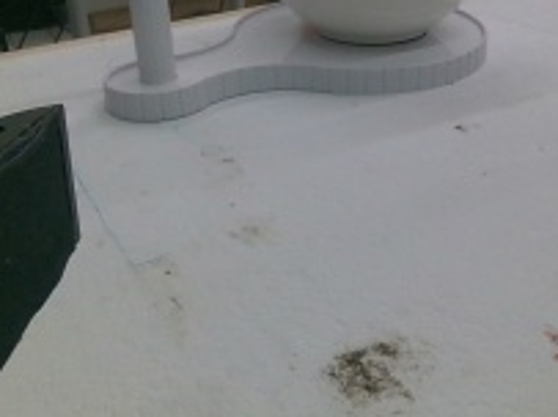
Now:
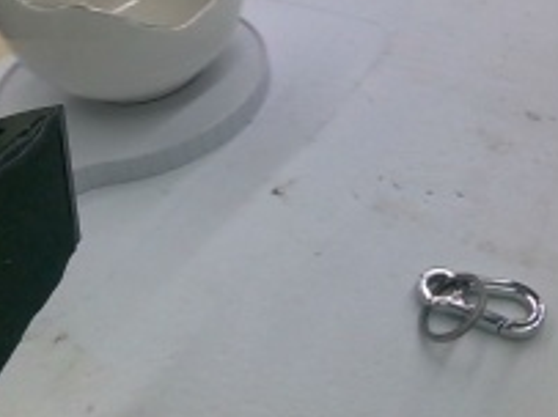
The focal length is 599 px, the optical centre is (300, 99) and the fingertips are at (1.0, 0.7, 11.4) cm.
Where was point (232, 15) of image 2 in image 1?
out of view
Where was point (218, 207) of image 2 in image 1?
[398, 124]
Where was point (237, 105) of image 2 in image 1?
[444, 60]
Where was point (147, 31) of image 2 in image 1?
out of view
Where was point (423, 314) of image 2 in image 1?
out of view
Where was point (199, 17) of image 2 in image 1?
out of view
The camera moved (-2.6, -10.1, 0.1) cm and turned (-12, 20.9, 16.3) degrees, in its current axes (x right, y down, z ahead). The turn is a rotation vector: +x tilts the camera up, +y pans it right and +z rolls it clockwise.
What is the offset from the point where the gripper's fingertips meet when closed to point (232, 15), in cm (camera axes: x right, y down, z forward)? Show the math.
In image 1: out of view, so can't triangulate
Depth by eye ≈ 32.7 cm
Right of the camera = (x - centre x) · depth / focal length = (232 - 300) · 32.7 / 599 = -3.7 cm
Down from the camera = (y - centre y) · depth / focal length = (15 - 99) · 32.7 / 599 = -4.6 cm
Offset = (right, down, depth) - fingertips = (-3.7, -4.6, 32.7) - (1.0, 0.7, 11.4) = (-4.7, -5.3, 21.3) cm
Between the fingers? no
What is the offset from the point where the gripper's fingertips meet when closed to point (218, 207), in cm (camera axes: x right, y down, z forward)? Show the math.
In image 1: (398, 124)
Lens distortion: small
Without the rotation = (398, 124) rotated by (12, -20.9, -16.3) degrees = (164, 0)
Parallax in y = 0 - 207 = -207 px
Pixels from centre = 0 - 99 = -99 px
Depth = (focal length · move down - pixels from centre · move ahead) / parallax = (599 · (-10.1) - (-99) · 0.1) / (-207) = (-6049.9 - (-9.9)) / (-207) = -6040 / (-207) = 29.2 cm
Right of the camera = (x - centre x) · depth / focal length = (218 - 300) · 29.2 / 599 = -4.0 cm
Down from the camera = (y - centre y) · depth / focal length = (207 - 99) · 29.2 / 599 = 5.3 cm
Offset = (right, down, depth) - fingertips = (-4.0, 5.3, 29.2) - (1.0, 0.7, 11.4) = (-5.0, 4.6, 17.8) cm
Between the fingers? no
